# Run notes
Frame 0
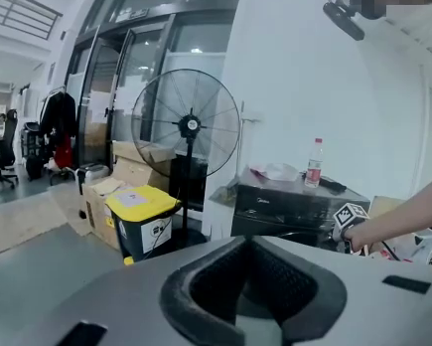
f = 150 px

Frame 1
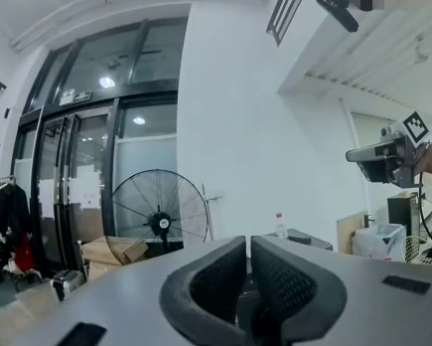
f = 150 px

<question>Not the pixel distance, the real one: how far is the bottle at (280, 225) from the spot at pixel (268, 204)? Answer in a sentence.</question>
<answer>A string stretched from the bottle at (280, 225) to the spot at pixel (268, 204) would measure 645 mm.</answer>
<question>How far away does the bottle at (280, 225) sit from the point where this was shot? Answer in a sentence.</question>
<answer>From the lens, the bottle at (280, 225) is about 780 mm away.</answer>
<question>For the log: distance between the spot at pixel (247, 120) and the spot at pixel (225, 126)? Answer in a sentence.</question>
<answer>The real-world distance between the spot at pixel (247, 120) and the spot at pixel (225, 126) is approximately 252 mm.</answer>
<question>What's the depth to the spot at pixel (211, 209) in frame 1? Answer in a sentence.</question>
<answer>The camera sees the spot at pixel (211, 209) in frame 1 at a depth of 1397 mm.</answer>
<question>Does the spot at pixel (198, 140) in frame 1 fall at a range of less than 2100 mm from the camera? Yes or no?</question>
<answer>Yes.</answer>
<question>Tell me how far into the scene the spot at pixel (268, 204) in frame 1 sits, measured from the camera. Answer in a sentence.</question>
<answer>Along the camera's viewing axis, the spot at pixel (268, 204) in frame 1 is 1407 mm out.</answer>
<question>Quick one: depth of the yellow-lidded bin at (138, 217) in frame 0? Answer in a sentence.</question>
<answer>Looking through the camera, the yellow-lidded bin at (138, 217) in frame 0 is about 820 mm away.</answer>
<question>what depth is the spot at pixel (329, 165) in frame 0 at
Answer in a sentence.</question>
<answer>The spot at pixel (329, 165) in frame 0 lies at roughly 1081 mm from the camera.</answer>
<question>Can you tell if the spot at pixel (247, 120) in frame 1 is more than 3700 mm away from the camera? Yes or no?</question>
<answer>No.</answer>
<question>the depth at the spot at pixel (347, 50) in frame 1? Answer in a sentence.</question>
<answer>The distance between the lens and the spot at pixel (347, 50) in frame 1 is 958 mm.</answer>
